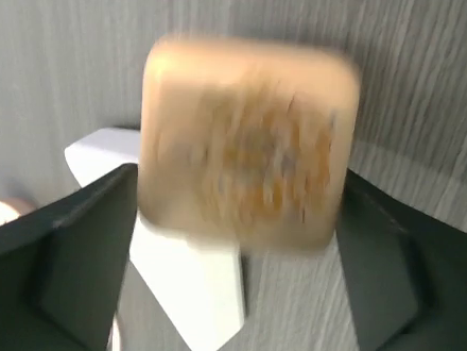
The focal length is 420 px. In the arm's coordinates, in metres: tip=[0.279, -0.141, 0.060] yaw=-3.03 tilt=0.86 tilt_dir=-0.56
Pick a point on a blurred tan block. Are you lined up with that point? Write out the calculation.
Blurred tan block: at (251, 152)
Spot straight below the gripper: (233, 175)
Gap right in the picture ≈ 0.015 m
Gap up in the picture ≈ 0.017 m
Picture right, in the arm's axes = (cos(yaw), sin(yaw)) = (cos(-3.03), sin(-3.03)) = (-0.994, -0.111)
Picture up, in the arm's axes = (-sin(yaw), cos(yaw)) = (0.111, -0.994)
Move = gap right × picture right + gap up × picture up = 0.015 × (-0.994, -0.111) + 0.017 × (0.111, -0.994) = (-0.013, -0.019) m
Goal = tip + move = (0.279, -0.141) + (-0.013, -0.019) = (0.266, -0.160) m
Distance to move = √((-0.013)² + (-0.019)²) = 0.023 m
Lined up (within 0.02 m)? 0.023 ≥ 0.02, so no
